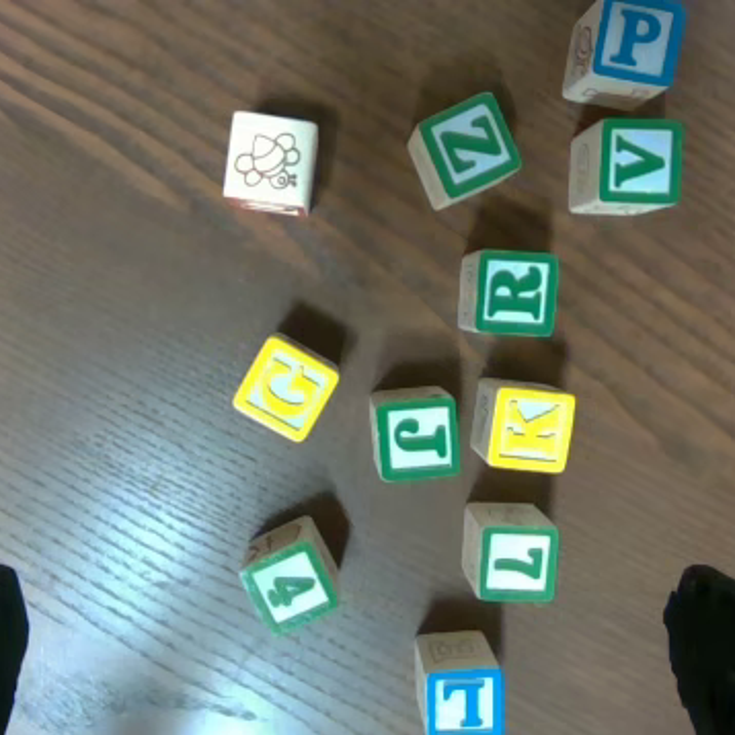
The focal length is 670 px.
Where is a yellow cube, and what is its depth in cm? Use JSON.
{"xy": [288, 382], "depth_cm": 24.6}
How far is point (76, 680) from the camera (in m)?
0.285
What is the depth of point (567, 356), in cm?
27.7
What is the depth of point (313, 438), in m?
0.278
